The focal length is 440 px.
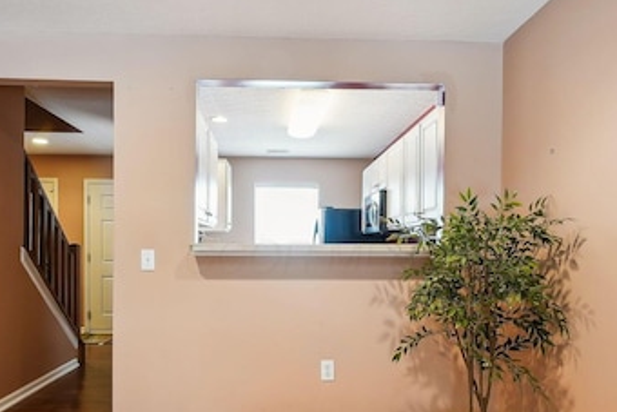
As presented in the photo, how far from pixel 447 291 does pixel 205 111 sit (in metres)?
1.67

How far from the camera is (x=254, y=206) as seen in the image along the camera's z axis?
3.20 meters

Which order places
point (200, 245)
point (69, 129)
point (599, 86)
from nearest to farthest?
point (599, 86)
point (200, 245)
point (69, 129)

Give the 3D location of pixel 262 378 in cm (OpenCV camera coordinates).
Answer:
(-27, 99, 243)

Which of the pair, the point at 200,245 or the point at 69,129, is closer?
the point at 200,245

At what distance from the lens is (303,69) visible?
2604mm

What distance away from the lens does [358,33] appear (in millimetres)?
2581

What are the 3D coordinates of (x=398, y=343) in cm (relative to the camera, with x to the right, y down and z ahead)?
(51, 81, 249)

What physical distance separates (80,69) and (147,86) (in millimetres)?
375

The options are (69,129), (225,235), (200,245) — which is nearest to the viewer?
(200,245)

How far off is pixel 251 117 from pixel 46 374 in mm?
2782

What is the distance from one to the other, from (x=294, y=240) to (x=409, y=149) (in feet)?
3.14

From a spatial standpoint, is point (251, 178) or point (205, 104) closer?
point (205, 104)

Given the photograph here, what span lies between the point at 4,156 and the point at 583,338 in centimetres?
370

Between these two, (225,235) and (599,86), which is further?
(225,235)

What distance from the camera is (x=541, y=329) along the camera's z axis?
6.25 ft

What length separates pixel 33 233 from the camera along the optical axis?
3.59 m

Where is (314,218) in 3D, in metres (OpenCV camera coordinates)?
(0.04, 0.10, 2.90)

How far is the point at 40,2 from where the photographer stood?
2.26 m

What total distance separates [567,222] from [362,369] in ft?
4.24

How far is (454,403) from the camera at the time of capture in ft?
8.12

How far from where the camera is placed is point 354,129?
313cm

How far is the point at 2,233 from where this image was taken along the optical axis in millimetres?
3092
